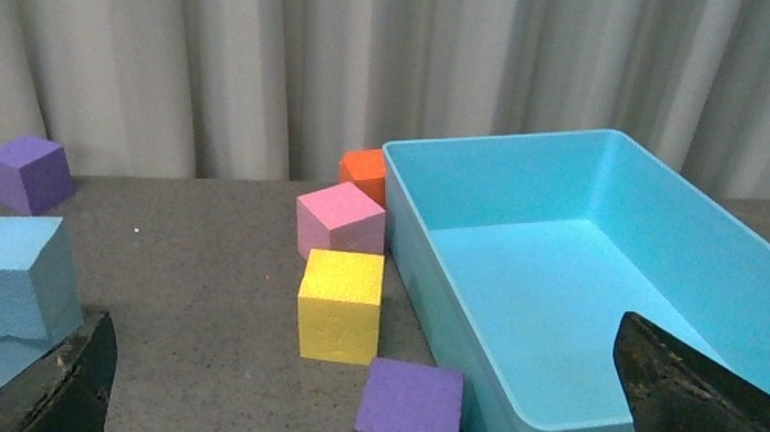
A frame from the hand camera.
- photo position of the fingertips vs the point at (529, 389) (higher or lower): higher
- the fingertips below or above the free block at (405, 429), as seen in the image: above
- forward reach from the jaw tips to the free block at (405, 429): 15 cm
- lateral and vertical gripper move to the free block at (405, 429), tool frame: right 5 cm and down 22 cm
